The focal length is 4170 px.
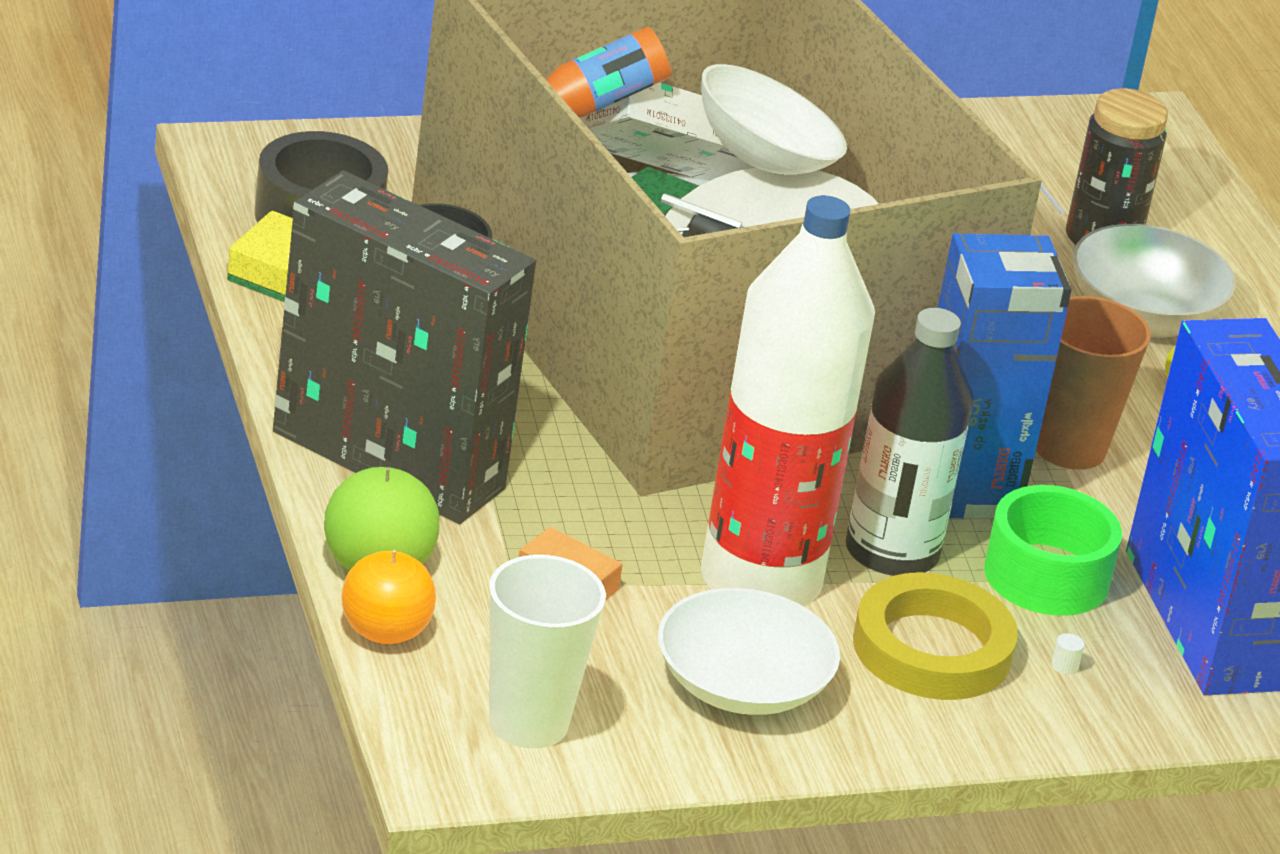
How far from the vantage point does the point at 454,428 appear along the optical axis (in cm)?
293.6

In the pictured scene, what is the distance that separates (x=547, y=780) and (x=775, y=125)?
0.669 metres

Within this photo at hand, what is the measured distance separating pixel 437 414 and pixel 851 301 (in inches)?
12.64

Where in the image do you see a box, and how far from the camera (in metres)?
[1217,505], 2.887 metres

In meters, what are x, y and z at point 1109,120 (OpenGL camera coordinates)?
(0.373, 0.243, -3.313)

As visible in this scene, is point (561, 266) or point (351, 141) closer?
point (561, 266)

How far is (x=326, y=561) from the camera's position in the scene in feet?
9.587

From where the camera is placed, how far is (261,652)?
3.793 meters

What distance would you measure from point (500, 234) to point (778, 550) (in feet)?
1.325

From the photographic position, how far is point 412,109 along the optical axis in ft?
11.772

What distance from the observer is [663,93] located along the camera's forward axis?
10.605 ft

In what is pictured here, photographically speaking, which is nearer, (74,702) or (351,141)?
(351,141)

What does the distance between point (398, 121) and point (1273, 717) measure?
930 millimetres

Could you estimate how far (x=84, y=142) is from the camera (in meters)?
4.460

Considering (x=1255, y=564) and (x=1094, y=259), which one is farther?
(x=1094, y=259)

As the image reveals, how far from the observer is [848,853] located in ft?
12.038

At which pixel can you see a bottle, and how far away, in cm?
[791,414], 284.1 cm

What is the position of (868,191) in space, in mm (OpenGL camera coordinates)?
(178, 184, -3253)

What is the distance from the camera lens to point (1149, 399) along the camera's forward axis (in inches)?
126.84
